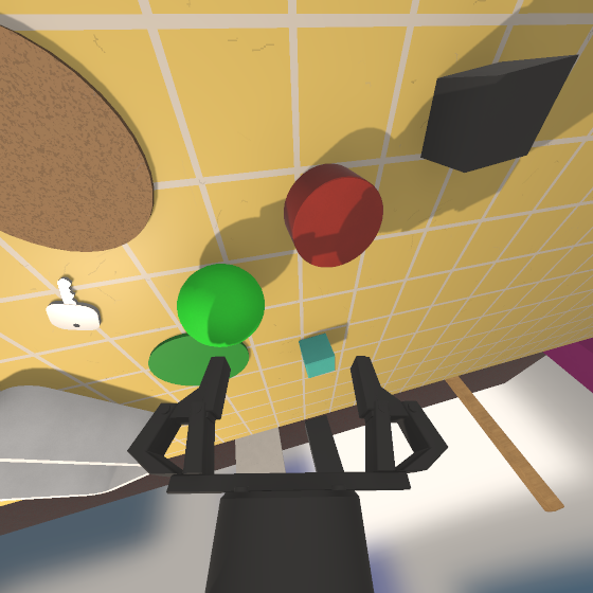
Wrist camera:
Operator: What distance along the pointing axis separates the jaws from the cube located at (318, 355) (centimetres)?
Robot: 5.3 cm along the approach axis.
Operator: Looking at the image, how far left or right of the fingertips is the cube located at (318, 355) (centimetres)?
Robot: Estimate: 2.8 cm right.
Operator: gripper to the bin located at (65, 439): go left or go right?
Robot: Confirmed: left.
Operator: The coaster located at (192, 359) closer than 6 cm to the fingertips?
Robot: no
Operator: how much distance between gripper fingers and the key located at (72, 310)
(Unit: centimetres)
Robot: Estimated at 16.0 cm.
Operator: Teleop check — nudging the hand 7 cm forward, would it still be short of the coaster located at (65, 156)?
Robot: no
